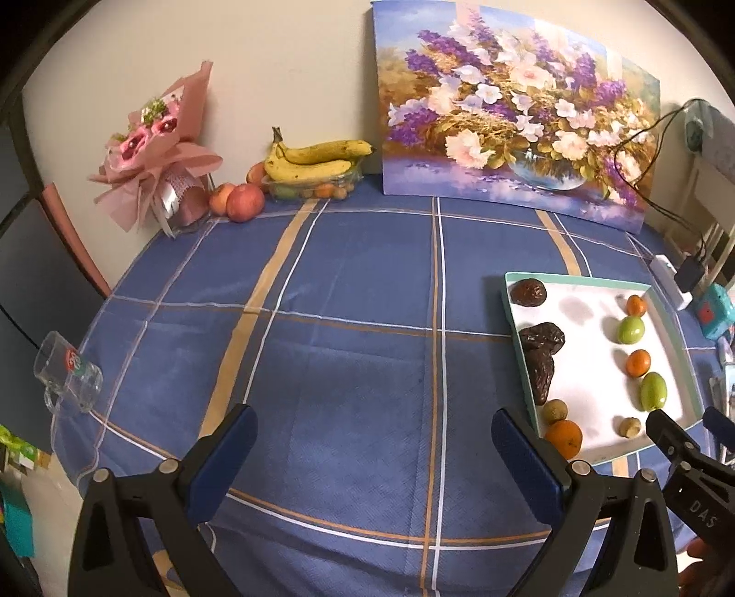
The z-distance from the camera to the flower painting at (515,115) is 13.1 inches.
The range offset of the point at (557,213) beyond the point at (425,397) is 6.8 inches.
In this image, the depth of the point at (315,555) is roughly 6.7 inches.
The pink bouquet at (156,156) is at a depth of 11.6 inches.
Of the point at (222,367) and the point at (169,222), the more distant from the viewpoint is the point at (169,222).
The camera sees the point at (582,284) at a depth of 11.8 inches.
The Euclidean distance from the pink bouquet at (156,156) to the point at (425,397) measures 20.5 inches.
